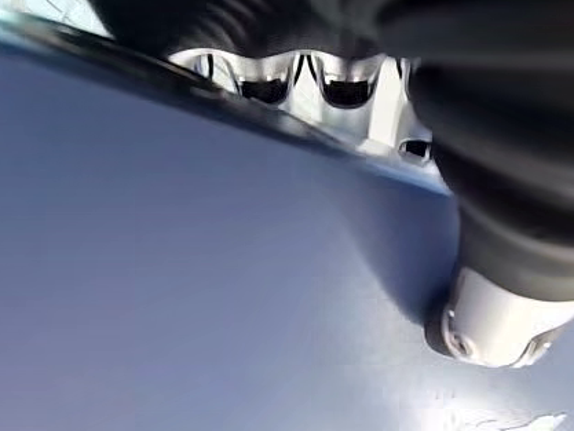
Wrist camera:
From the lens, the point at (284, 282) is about 3 inches away.
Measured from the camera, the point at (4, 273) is 3 inches away.
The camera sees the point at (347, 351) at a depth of 4 inches.
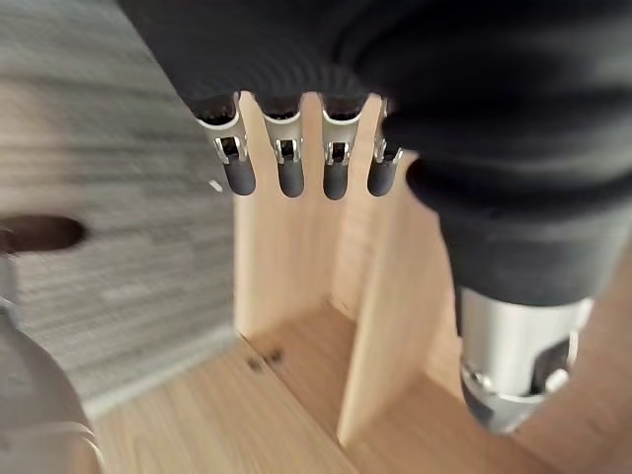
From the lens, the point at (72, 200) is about 21 inches away.
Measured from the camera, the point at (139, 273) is 26 inches away.
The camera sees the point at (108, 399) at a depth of 27 inches.
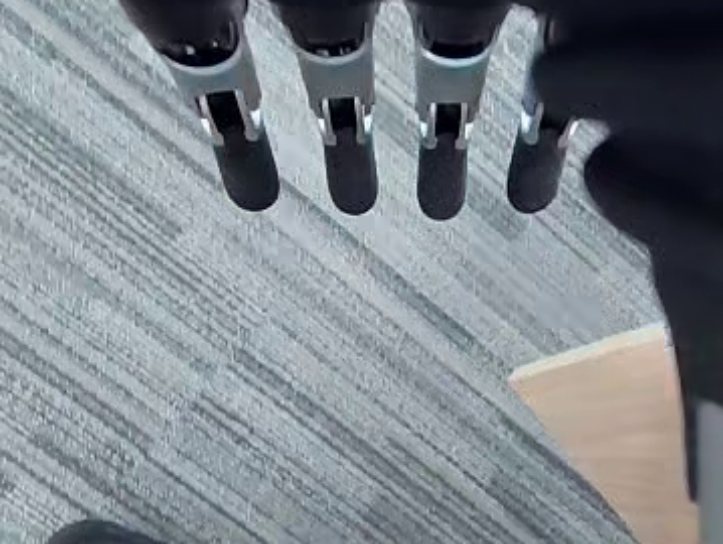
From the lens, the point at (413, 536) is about 18 inches away.
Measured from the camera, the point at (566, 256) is 23 inches away.
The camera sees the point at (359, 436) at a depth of 19 inches.
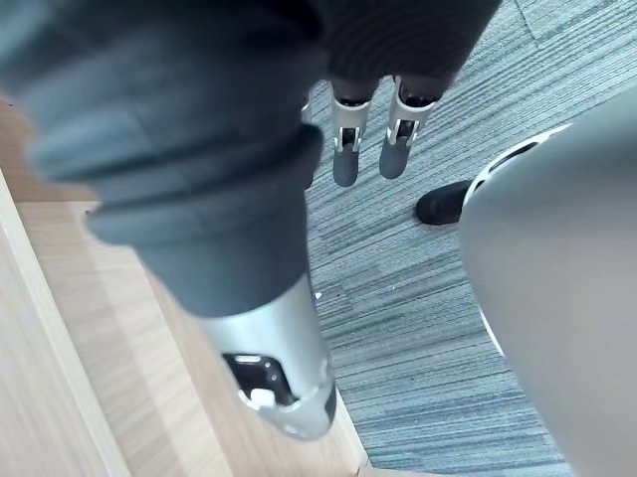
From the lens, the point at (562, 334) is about 4 inches away.
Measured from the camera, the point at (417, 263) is 23 inches away.
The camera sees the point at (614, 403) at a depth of 4 inches.
